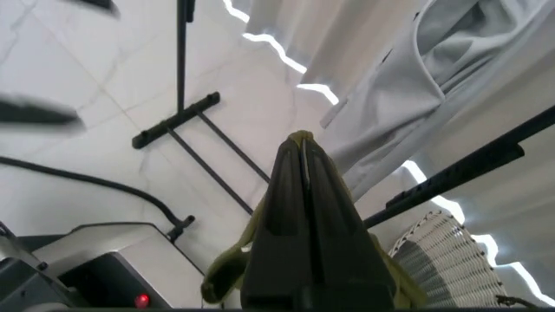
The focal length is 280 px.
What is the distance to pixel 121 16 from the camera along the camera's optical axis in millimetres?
1274

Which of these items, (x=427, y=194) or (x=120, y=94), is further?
(x=120, y=94)

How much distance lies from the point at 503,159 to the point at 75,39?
147.3 centimetres

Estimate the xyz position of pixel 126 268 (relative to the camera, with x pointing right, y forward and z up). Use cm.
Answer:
(-32.7, 60.1, -24.4)

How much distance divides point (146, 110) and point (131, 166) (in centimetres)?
24.5

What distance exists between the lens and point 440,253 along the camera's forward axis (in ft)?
2.478

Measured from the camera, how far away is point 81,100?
1028 mm

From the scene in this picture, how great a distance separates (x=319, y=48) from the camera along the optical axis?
1.244 metres

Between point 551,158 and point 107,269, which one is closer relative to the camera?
point 107,269

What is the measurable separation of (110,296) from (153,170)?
482 millimetres

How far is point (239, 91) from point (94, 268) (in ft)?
2.920

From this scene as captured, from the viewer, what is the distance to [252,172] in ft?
3.608

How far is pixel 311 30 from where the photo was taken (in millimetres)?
1265

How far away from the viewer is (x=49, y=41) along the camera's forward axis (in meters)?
1.104

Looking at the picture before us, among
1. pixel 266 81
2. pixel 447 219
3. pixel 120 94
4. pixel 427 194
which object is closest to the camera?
pixel 427 194

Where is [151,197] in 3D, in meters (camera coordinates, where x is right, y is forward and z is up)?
(-0.422, 0.940, -0.139)

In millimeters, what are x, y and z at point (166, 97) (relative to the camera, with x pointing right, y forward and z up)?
(-450, 1139, 240)

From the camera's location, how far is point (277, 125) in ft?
4.063

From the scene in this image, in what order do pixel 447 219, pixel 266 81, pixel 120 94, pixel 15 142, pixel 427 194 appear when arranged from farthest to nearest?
pixel 266 81, pixel 120 94, pixel 15 142, pixel 447 219, pixel 427 194

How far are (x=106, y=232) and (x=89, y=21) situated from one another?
1.053 m

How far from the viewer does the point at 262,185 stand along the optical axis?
108.6 cm

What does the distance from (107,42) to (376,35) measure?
1.121 metres

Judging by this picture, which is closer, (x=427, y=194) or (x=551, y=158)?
(x=427, y=194)
